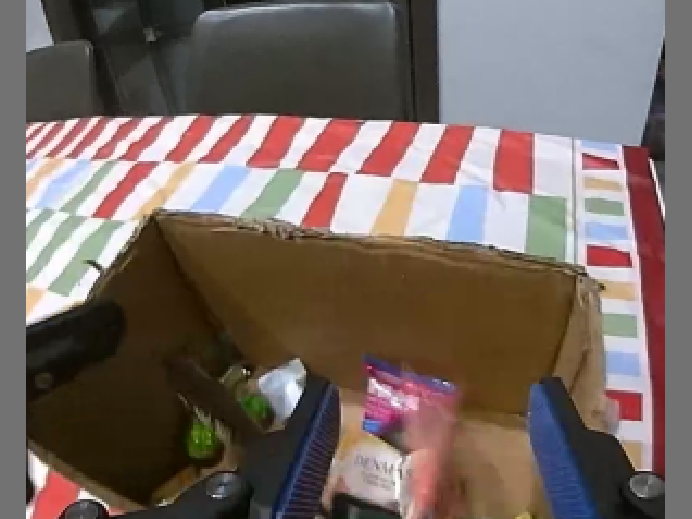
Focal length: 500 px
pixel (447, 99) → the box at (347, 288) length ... 1.235 metres
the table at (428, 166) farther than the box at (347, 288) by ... 0.262 metres
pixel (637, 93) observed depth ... 1.128 metres
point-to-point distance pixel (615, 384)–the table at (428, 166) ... 0.299 metres
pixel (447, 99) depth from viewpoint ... 1.361 metres
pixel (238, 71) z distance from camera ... 0.731 metres
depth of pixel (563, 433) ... 0.092 metres
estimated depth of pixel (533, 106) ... 1.280 metres
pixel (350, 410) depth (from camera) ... 0.324 metres
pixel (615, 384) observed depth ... 0.306 metres
